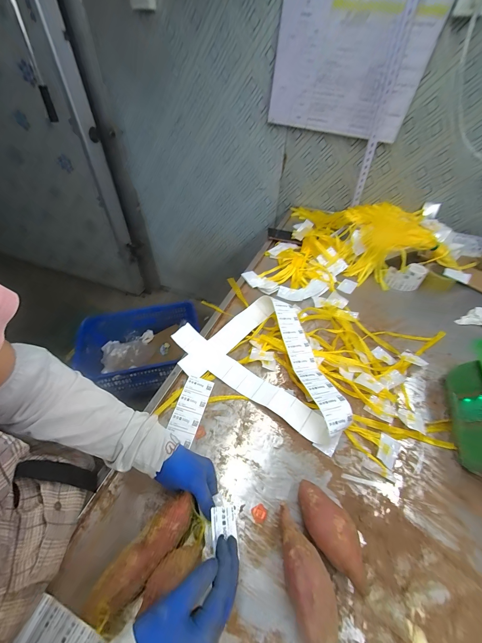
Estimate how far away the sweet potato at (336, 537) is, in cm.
39.3
